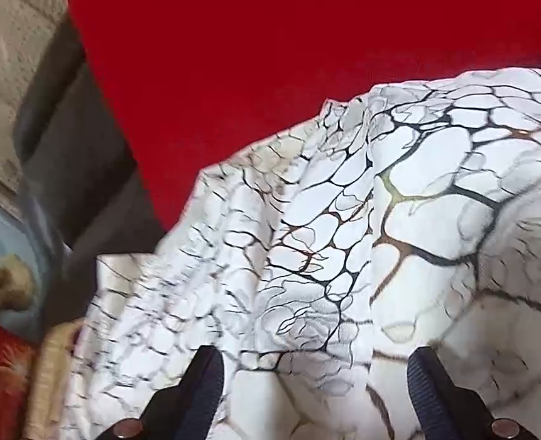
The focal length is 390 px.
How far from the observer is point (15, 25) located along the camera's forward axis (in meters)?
0.771

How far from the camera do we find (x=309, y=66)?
0.432m

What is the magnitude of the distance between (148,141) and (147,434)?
562 millimetres

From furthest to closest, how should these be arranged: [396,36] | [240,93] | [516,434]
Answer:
[240,93]
[396,36]
[516,434]

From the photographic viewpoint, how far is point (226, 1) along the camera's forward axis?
1.519 feet

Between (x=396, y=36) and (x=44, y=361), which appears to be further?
(x=44, y=361)

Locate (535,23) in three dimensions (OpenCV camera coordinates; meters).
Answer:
(0.256, -0.204, 0.282)

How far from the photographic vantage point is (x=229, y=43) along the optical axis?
0.478m

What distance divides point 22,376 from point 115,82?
0.701 m

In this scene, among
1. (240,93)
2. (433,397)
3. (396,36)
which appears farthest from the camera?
(240,93)

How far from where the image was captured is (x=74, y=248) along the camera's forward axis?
89.2cm

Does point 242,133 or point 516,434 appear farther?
point 242,133

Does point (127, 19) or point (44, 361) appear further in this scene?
point (44, 361)

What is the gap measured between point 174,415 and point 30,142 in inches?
38.80

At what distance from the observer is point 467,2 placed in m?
0.316

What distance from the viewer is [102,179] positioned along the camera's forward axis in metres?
0.726

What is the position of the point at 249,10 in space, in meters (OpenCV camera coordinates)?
(-0.033, -0.272, 0.451)

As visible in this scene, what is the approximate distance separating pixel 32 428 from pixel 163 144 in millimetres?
712

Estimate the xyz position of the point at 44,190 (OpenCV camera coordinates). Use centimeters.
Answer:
(-58.3, -8.4, 87.3)

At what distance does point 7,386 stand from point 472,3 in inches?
43.16

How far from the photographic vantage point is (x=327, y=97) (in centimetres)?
43.0

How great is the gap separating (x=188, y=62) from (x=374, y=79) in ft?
0.886

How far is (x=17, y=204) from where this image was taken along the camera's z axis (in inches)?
47.72
